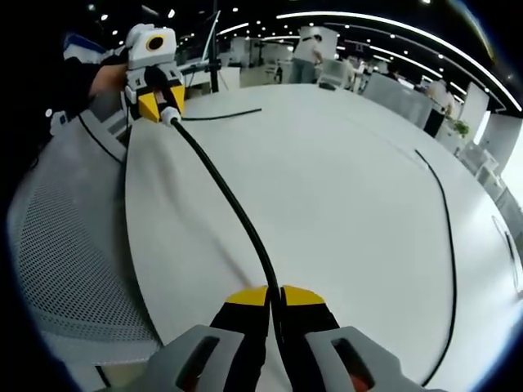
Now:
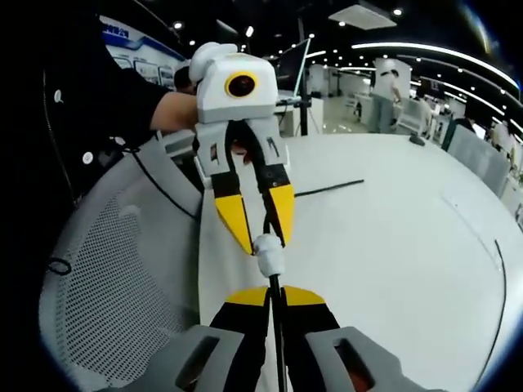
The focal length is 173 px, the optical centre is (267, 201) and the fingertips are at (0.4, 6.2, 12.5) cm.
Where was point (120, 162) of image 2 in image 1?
[66, 124]
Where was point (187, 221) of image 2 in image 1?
[115, 166]
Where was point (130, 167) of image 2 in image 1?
[73, 127]
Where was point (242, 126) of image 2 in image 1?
[154, 68]
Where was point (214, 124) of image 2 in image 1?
[138, 69]
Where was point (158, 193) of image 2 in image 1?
[93, 142]
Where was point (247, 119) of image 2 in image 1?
[157, 64]
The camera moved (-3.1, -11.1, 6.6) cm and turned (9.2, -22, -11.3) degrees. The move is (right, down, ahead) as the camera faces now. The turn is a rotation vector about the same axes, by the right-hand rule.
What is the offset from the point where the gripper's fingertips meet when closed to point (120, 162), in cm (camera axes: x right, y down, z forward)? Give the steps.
In image 1: (66, 124)
Lens distortion: too large to triangulate
Depth ≈ 18.7 cm
Right of the camera ≈ -22.2 cm
Down from the camera ≈ -5.9 cm
Offset = (right, down, depth) − fingertips = (-22.2, -5.9, 18.7) − (0.4, 6.2, 12.5) = (-22.6, -12.1, 6.2) cm
Between the fingers? no
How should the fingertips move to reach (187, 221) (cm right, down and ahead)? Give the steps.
In image 1: (115, 166)
Lens distortion: too large to triangulate
Depth ≈ 28.1 cm
Right of the camera ≈ -14.0 cm
Down from the camera ≈ 3.5 cm
Offset = (right, down, depth) − fingertips = (-14.0, 3.5, 28.1) − (0.4, 6.2, 12.5) = (-14.4, -2.7, 15.6) cm
Between the fingers? no
